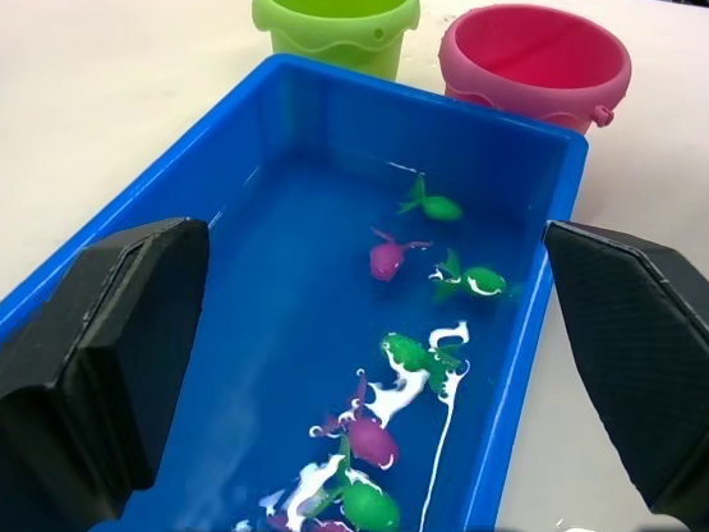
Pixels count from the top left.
> Please tell me the depth of point 270,198 as seen from the camera. (in cm) Roughly is fine.
32 centimeters
> In this picture, how far from the camera is point 327,123? (in cm) Roughly is fine.
32 centimeters
> Distance of point 434,482 from the lens? (in cm) Roughly is fine.
21 centimeters
> How far is point 259,513 from where the picture was taken? (in cm) Roughly is fine.
20 centimeters
